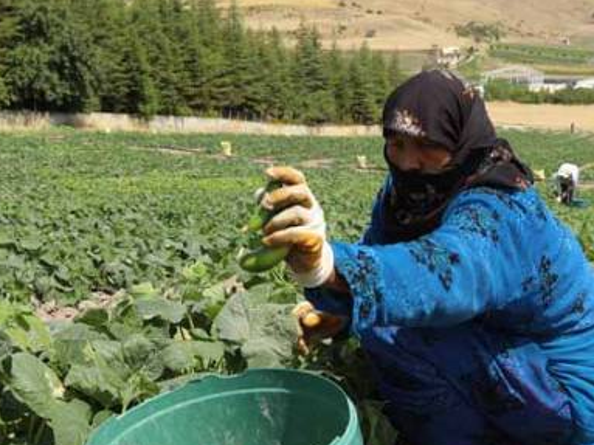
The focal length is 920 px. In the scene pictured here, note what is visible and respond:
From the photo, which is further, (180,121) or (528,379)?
(180,121)

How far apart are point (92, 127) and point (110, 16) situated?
10574mm

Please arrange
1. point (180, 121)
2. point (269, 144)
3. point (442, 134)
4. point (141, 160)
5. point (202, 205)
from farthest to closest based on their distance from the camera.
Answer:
1. point (180, 121)
2. point (269, 144)
3. point (141, 160)
4. point (202, 205)
5. point (442, 134)

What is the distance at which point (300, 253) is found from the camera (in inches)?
105

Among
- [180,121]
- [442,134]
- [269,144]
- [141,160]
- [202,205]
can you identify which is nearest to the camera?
[442,134]

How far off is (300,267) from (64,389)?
3.33 feet

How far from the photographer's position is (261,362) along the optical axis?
3.56 m

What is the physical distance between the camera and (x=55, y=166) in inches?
960

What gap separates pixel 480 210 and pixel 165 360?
1.22m

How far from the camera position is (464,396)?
352 centimetres

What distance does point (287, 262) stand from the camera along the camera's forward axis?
2.70 metres

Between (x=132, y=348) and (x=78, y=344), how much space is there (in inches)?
8.5

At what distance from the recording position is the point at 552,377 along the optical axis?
3469 mm

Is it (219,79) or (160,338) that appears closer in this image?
(160,338)

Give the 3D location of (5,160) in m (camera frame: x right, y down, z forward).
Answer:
(-8.07, -1.74, 25.36)

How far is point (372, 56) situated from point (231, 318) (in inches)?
2914

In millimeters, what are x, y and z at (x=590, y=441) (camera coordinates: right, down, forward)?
(1135, 840, 3673)

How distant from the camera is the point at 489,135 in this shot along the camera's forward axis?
3.25m

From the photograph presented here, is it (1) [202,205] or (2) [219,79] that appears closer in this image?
(1) [202,205]

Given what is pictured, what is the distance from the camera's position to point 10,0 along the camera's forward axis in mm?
48409

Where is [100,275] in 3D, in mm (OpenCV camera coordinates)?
(-1743, 456, 8199)

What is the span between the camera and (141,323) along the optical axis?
150 inches

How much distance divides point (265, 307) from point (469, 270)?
3.93ft
